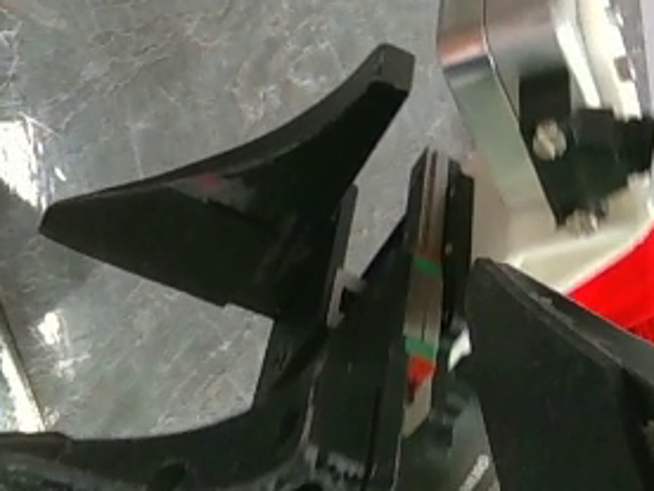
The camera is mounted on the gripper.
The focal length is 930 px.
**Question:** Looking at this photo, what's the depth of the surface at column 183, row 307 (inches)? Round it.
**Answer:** The distance between the lens and the surface at column 183, row 307 is 14 inches.

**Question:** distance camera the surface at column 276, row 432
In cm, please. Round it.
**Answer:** Looking through the camera, the surface at column 276, row 432 is about 17 centimeters away.

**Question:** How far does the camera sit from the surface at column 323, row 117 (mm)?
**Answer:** In this image, the depth of the surface at column 323, row 117 is roughly 252 millimeters.

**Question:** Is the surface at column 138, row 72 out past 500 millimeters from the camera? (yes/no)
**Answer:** no

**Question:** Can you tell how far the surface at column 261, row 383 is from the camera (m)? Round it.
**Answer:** Relative to the camera, the surface at column 261, row 383 sits at a depth of 0.27 meters.

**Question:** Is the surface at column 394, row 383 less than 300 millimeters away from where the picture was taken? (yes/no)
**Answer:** yes

